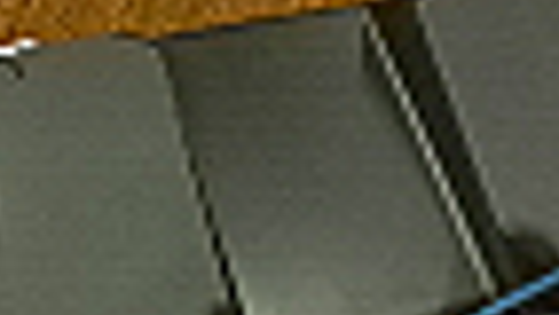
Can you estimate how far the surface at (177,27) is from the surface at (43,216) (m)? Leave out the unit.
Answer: 0.399
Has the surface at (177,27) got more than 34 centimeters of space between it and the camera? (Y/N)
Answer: Y
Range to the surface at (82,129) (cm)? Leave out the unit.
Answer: 42.4
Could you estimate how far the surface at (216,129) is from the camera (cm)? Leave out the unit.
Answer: 48.8
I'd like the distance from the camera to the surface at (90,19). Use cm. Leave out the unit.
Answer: 73.1
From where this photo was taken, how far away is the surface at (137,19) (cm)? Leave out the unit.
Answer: 75.0
